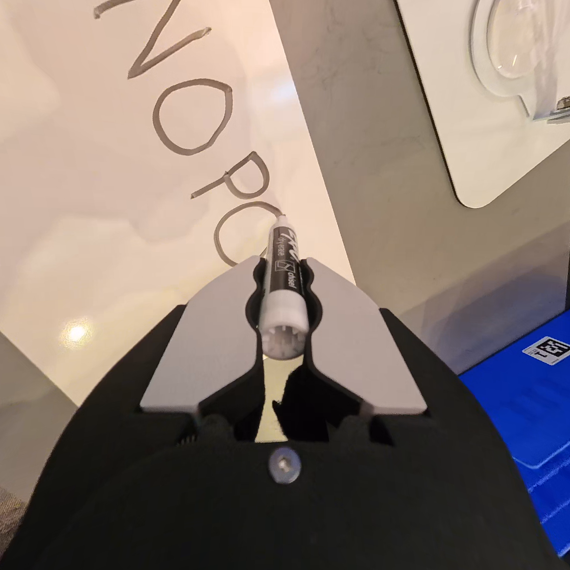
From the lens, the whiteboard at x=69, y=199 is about 15.3 cm away.
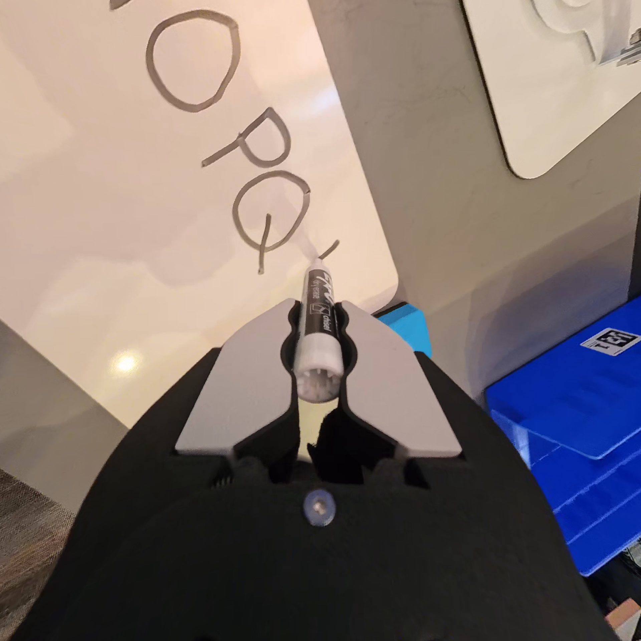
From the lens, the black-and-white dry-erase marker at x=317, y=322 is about 10.7 cm away.
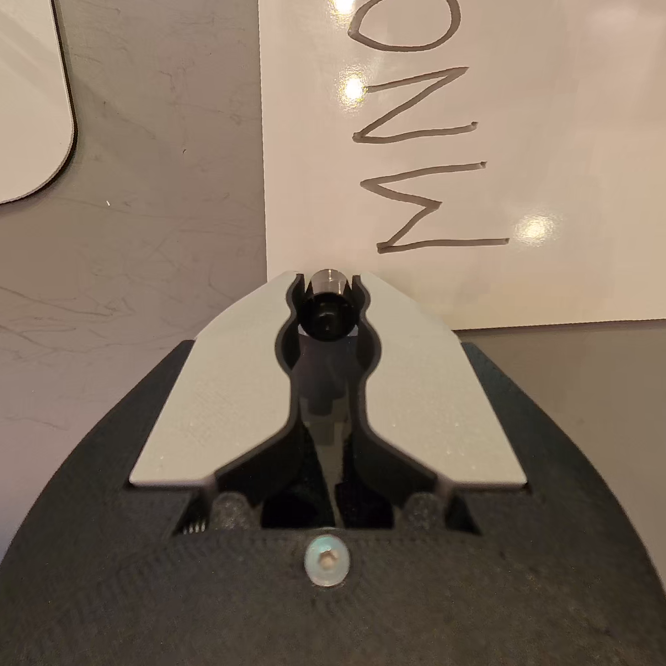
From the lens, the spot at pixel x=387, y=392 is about 8.0 cm away.
